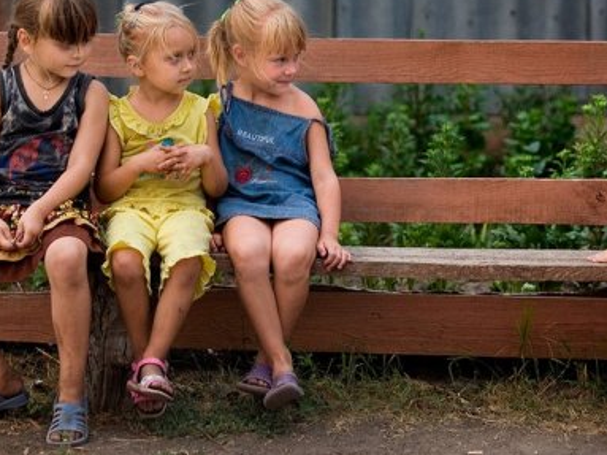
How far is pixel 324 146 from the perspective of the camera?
5.35 m

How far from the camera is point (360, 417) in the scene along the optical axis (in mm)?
5212

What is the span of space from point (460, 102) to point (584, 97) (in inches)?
39.6

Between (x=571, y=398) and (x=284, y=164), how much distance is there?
4.08 ft

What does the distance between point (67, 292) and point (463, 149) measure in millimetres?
3872

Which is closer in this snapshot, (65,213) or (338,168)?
(65,213)

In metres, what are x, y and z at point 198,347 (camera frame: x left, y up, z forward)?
(0.36, -0.42, 5.61)

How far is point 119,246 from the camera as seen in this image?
4.92m

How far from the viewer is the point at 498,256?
530 cm

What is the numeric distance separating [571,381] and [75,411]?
172 centimetres

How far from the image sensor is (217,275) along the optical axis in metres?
5.17

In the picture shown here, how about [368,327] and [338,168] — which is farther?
[338,168]

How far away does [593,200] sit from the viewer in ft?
17.9

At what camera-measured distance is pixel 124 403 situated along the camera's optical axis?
17.1ft

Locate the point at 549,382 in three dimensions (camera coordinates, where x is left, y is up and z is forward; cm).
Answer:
(-84, -53, 549)

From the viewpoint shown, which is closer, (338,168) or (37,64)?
(37,64)

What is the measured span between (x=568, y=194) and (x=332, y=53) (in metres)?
0.94

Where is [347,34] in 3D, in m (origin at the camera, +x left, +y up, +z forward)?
(-0.26, 1.13, 9.45)

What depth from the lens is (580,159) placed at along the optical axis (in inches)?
253

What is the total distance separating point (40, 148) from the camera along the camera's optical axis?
5142mm

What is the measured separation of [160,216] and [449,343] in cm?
113
